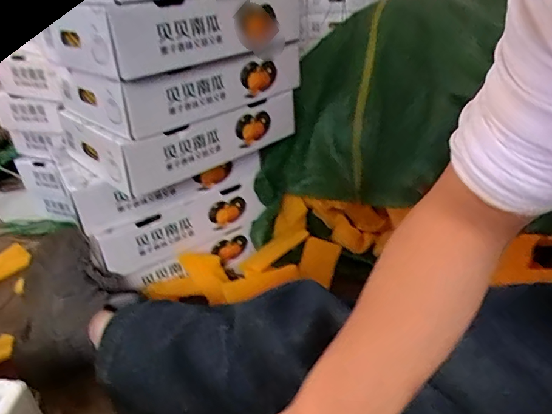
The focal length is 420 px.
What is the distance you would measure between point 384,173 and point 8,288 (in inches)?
32.10

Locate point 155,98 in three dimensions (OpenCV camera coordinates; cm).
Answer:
(-17.0, -15.4, 58.8)

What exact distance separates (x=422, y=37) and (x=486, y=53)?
0.128 meters

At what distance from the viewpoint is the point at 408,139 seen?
0.769 meters

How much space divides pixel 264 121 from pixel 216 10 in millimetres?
204

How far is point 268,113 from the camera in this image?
74.6 cm

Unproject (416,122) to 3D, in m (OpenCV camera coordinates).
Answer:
(0.259, -0.154, 0.764)

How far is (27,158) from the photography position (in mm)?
1091

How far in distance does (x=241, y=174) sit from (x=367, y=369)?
57.4cm

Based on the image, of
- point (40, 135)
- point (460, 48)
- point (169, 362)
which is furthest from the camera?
point (40, 135)

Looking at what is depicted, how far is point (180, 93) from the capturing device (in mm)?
612

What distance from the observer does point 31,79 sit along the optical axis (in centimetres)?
91.3

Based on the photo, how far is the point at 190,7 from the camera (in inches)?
22.54

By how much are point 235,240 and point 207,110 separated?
0.288 m

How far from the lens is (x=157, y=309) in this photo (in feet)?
2.044

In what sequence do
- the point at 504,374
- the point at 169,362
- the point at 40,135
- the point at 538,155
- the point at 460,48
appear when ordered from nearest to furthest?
the point at 538,155, the point at 504,374, the point at 169,362, the point at 460,48, the point at 40,135

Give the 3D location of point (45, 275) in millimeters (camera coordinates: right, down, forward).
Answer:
(-372, 111, 672)

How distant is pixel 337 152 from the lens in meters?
0.849

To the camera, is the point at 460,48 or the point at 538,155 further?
the point at 460,48

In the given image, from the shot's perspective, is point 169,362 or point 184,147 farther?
point 184,147

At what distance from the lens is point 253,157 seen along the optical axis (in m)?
0.768

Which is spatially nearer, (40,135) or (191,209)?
(191,209)

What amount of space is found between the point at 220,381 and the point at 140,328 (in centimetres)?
16.4
